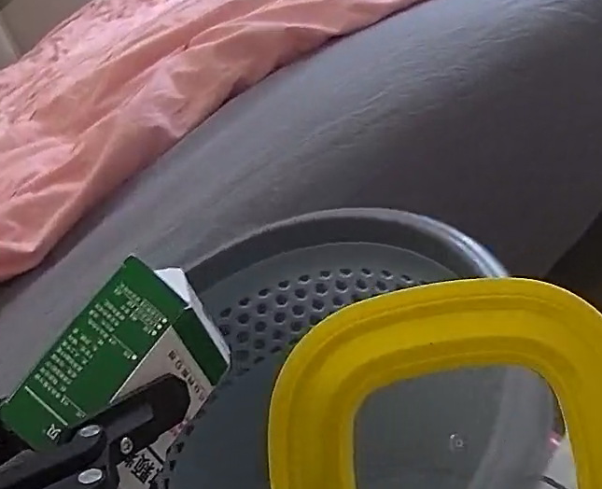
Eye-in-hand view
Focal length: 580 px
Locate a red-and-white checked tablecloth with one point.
I can't tell, because I don't see any red-and-white checked tablecloth.
From this vantage point, how far off is the yellow-rimmed square lid at (x=315, y=436)?
10.4 centimetres
Estimate how far the bin at (x=371, y=240) lies from the surface at (x=310, y=244) in the physical scene.
4.3 centimetres
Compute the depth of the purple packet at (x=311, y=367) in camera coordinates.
I'd need a view that shows the purple packet, and this one doesn't.
Looking at this photo, is the surface at (x=57, y=176) or the surface at (x=34, y=482) farther from where the picture was taken?
The surface at (x=57, y=176)
